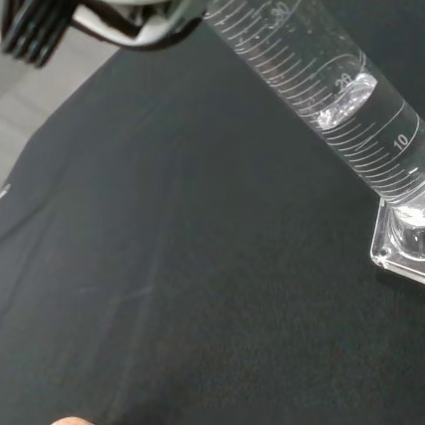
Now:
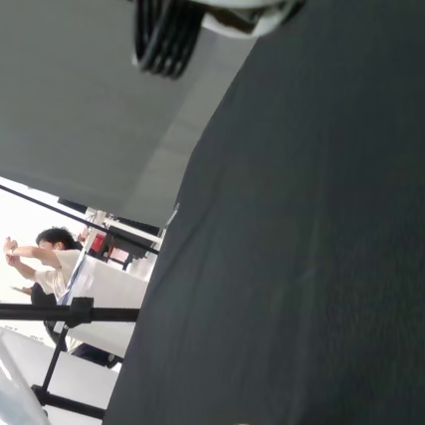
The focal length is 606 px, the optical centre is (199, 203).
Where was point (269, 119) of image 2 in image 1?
[124, 133]
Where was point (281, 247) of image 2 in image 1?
[122, 259]
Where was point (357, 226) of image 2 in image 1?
[196, 259]
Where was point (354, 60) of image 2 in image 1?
[214, 110]
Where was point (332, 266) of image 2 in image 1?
[169, 288]
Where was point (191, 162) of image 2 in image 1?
[29, 146]
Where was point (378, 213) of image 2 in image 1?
[216, 253]
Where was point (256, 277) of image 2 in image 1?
[92, 281]
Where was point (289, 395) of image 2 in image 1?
[112, 393]
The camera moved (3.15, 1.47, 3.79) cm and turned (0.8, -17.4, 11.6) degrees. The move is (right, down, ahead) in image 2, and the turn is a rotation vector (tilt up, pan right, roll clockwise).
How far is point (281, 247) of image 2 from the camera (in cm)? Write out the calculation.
Same point in image 1: (122, 259)
Lens distortion: small
Corrected for the turn = (122, 259) rotated by (-0.8, 17.4, -11.6) degrees = (320, 264)
Disparity in x = 320 - 281 = 39 px
Pixels from centre = 320 - 199 = 121 px
Depth = (focal length · move right - pixels from centre · move ahead) / disparity = (606 · 3.15 - 121 · 3.79) / 39 = (1908.9 - 458.59) / 39 = 1450.31 / 39 = 37.2 cm
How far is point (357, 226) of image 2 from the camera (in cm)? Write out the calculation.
Same point in image 1: (196, 259)
Lens distortion: small
Corrected for the turn = (196, 259) rotated by (-0.8, 17.4, -11.6) degrees = (398, 251)
Disparity in x = 398 - 357 = 41 px
Pixels from centre = 398 - 199 = 199 px
Depth = (focal length · move right - pixels from centre · move ahead) / disparity = (606 · 3.15 - 199 · 3.79) / 41 = (1908.9 - 754.21) / 41 = 1154.69 / 41 = 28.2 cm
